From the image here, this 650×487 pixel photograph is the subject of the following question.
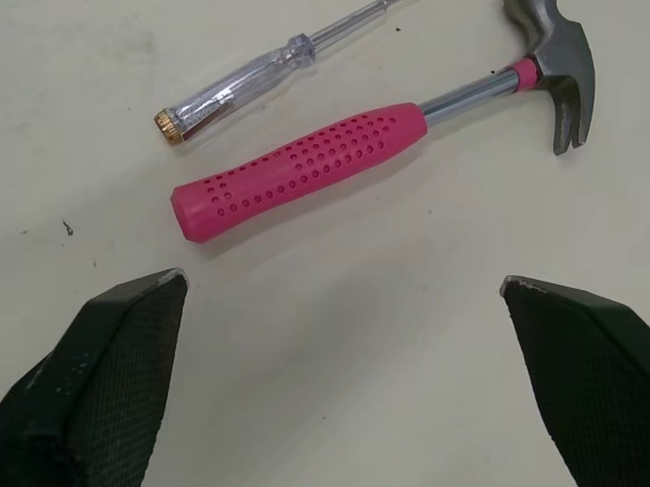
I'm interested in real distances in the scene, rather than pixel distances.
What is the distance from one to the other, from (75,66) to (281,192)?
92mm

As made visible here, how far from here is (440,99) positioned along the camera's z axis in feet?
0.613

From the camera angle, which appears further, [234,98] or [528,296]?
[234,98]

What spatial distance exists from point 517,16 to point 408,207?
0.102 metres

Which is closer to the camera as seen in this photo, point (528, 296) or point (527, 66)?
point (528, 296)

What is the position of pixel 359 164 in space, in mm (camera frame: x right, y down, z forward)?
(13, -30, 173)

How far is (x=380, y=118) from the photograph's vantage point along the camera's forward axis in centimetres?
17.4

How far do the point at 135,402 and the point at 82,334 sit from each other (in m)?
0.014

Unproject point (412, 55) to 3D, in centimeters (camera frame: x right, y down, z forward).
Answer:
(3.7, -7.9, 19.1)

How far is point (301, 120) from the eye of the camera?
0.180 m

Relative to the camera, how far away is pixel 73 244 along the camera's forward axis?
0.159 meters

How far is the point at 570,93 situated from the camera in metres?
0.201

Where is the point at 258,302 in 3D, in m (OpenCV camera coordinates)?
(-0.025, 0.022, 0.170)

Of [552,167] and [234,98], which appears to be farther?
[552,167]

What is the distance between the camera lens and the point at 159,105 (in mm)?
172

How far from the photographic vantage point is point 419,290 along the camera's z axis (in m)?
0.180

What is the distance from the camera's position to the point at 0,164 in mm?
158

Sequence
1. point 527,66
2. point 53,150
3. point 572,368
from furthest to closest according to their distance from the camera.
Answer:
1. point 527,66
2. point 53,150
3. point 572,368

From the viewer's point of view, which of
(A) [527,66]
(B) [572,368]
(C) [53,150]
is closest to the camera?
(B) [572,368]

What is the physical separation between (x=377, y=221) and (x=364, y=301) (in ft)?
0.106

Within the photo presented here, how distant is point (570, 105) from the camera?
0.202m

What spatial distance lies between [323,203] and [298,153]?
0.023 meters

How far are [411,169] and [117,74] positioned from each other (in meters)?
0.121
